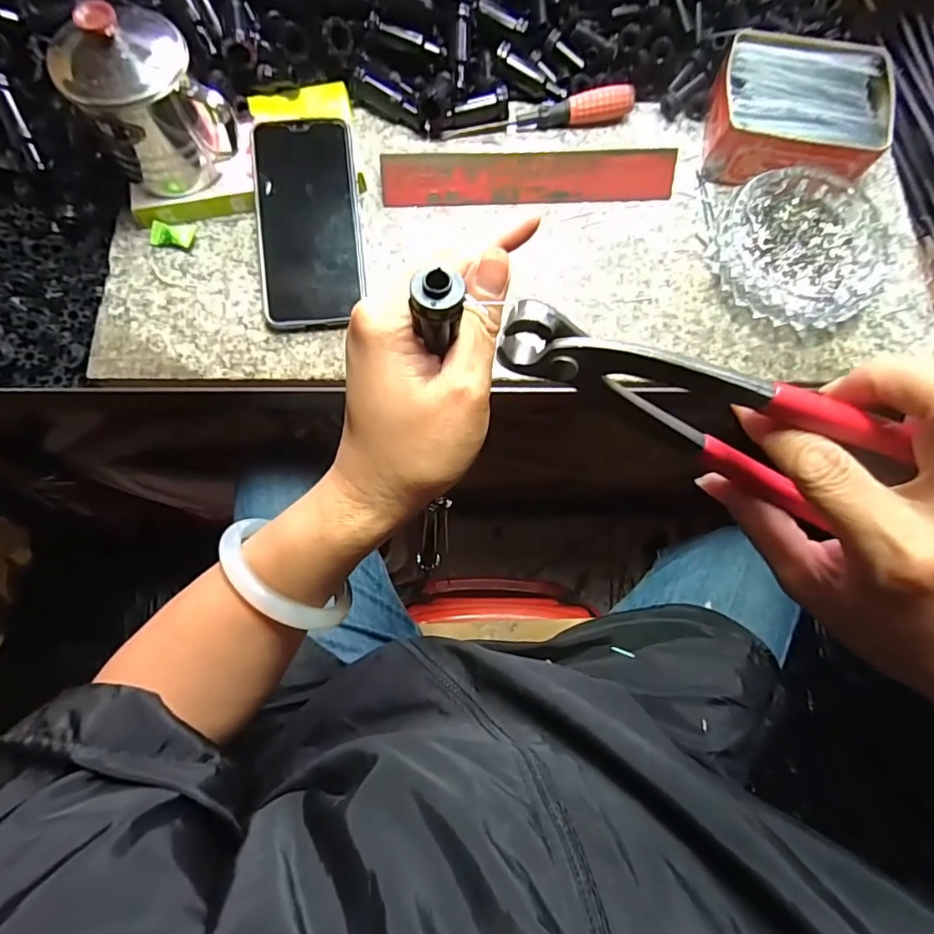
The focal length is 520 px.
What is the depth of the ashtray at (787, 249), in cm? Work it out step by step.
Edge pixels: (706, 249), (888, 249)
Actual size ≈ 13.6 cm
Apparent size = 888 − 706 = 182 px
Distance from the camera = focal length × actual size / apparent size = 520 × 13.6 / 182 = 38.9 cm
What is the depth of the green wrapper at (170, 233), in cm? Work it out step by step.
Edge pixels: (149, 234), (195, 238)
Actual size ≈ 3.6 cm
Apparent size = √((195 − 149)² + (238 − 234)²) = 46 px
Distance from the camera = focal length × actual size / apparent size = 520 × 3.6 / 46 = 40.7 cm
